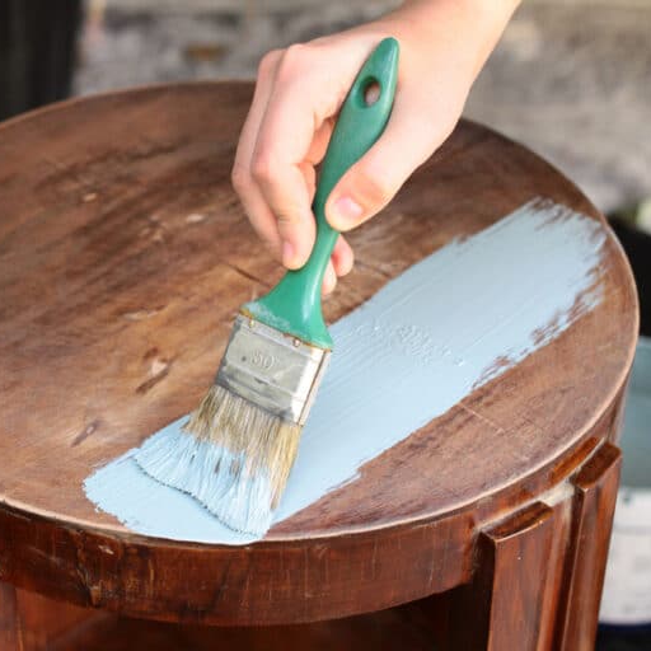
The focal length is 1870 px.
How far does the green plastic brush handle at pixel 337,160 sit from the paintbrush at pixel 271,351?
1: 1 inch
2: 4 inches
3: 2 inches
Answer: 2
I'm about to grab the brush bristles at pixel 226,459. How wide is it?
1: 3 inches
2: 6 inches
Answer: 1
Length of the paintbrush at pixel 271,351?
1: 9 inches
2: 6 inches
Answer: 1
